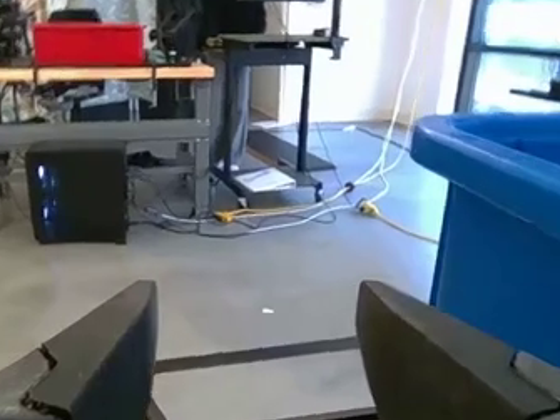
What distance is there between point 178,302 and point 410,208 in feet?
6.176

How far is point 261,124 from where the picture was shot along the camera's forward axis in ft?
17.448

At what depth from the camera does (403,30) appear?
17.522ft

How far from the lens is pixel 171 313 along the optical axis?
2.056m

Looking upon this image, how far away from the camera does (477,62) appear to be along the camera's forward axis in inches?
213.53

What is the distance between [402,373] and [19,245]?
2.819 meters

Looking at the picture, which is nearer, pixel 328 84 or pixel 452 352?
pixel 452 352

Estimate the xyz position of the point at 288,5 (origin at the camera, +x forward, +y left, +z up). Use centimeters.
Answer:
(330.7, -3.8, 122.7)

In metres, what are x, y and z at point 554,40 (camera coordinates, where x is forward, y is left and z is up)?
(4.731, -2.185, 1.364)

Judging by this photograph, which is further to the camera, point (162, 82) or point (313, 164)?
point (313, 164)

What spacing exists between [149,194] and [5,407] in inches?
121.85

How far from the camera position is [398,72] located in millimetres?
5443

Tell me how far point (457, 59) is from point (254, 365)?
14.767 ft

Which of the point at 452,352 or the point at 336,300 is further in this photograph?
the point at 336,300

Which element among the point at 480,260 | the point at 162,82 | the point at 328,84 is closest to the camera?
the point at 480,260

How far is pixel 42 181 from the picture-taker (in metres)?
2.506

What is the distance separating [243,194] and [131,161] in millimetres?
698

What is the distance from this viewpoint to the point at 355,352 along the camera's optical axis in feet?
6.306

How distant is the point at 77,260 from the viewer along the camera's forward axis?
8.053ft

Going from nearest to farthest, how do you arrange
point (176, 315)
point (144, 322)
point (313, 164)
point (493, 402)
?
1. point (493, 402)
2. point (144, 322)
3. point (176, 315)
4. point (313, 164)

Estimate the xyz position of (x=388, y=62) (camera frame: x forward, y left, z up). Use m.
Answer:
(5.394, -1.012, 1.407)

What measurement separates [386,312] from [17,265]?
8.432 feet

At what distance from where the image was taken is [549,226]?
0.187m
